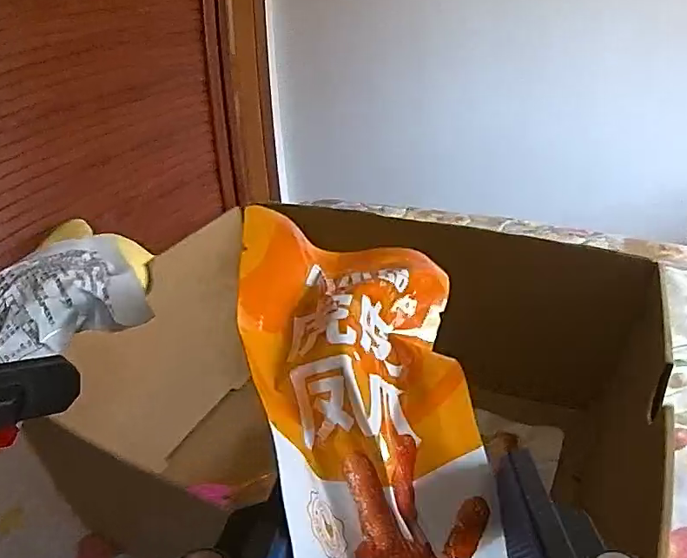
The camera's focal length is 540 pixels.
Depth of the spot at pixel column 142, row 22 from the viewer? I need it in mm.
I'd say 893 mm.
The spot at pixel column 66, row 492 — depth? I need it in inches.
The spot at pixel column 66, row 492 sits about 9.6 in away.
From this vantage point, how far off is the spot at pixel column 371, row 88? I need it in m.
Approximately 1.906 m.
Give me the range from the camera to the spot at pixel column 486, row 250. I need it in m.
About 0.301 m from the camera.
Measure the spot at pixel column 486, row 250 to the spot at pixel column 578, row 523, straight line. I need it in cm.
Best guess: 23.4 cm.
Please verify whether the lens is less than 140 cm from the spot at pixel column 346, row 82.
nope
